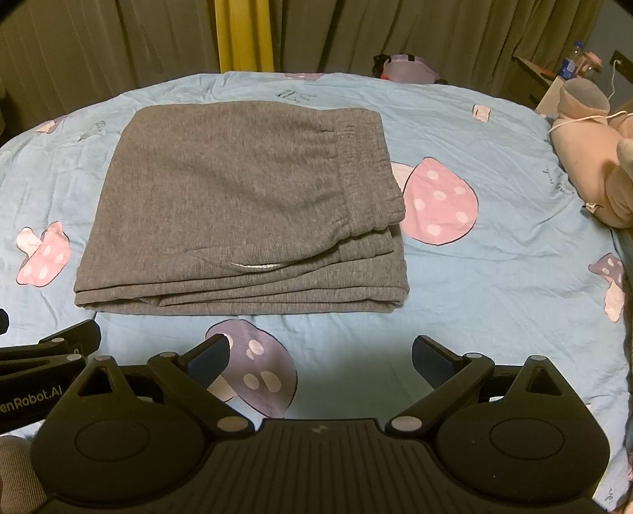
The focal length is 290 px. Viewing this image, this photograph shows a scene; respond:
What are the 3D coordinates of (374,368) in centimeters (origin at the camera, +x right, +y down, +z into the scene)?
(4.8, 8.7, 25.1)

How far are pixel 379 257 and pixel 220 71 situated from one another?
3.734 ft

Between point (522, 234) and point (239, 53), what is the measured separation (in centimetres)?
113.3

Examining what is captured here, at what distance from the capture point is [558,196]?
35.0cm

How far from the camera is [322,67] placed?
1.031m

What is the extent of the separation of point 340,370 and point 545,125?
25.31 inches

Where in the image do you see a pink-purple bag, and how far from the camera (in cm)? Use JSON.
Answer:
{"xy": [407, 67], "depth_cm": 92.3}

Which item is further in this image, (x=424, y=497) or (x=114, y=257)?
(x=114, y=257)

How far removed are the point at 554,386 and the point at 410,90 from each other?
22.59 inches

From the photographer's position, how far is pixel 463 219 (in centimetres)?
33.2

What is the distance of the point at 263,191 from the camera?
264 millimetres

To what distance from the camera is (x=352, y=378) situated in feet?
0.806

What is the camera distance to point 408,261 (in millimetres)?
305

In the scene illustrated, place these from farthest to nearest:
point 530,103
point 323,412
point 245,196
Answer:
1. point 530,103
2. point 245,196
3. point 323,412

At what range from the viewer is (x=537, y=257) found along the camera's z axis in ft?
1.011

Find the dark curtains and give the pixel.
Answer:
(118,43)

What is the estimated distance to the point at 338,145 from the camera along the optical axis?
27.2cm

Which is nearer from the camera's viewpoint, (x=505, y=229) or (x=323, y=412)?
(x=323, y=412)

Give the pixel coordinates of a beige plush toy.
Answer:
(594, 174)

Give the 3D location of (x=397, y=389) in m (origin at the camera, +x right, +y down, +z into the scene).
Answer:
(0.069, 0.106, 0.242)
